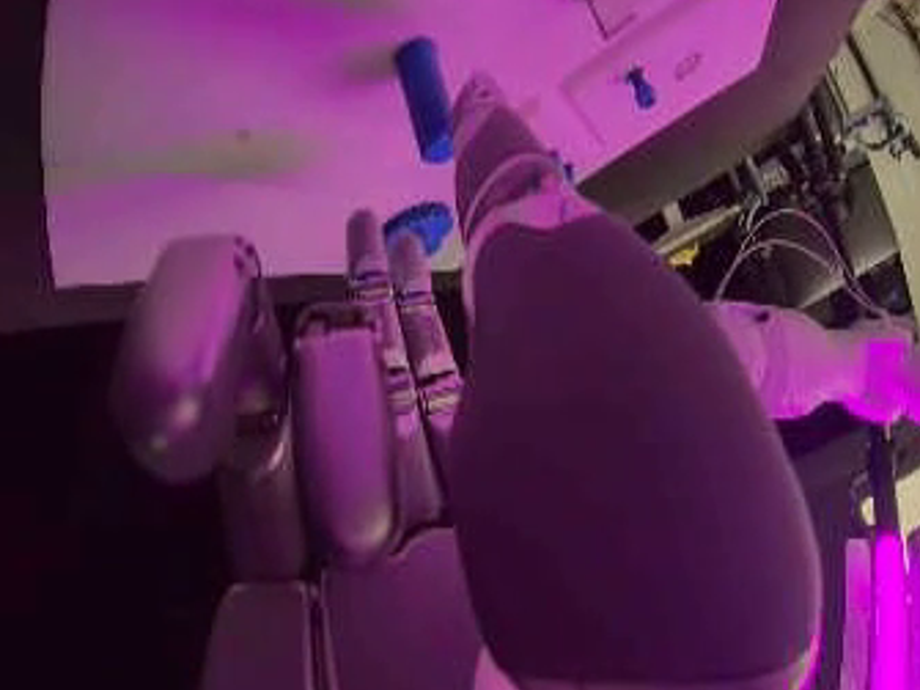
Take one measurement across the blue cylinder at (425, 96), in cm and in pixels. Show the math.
Real size ≈ 4.2 cm
Edges: (412, 42), (441, 159)
Apparent size = √((441 − 412)² + (159 − 42)²) = 121 px
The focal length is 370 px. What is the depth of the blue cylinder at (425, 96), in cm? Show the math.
Depth = focal length × real size / apparent size = 370 × 4.2 / 121 = 12.8 cm
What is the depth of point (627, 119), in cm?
28.0
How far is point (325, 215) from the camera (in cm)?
21.5
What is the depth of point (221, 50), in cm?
9.1
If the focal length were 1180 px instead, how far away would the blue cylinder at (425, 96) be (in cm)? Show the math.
Depth = focal length × real size / apparent size = 1180 × 4.2 / 121 = 41.0 cm
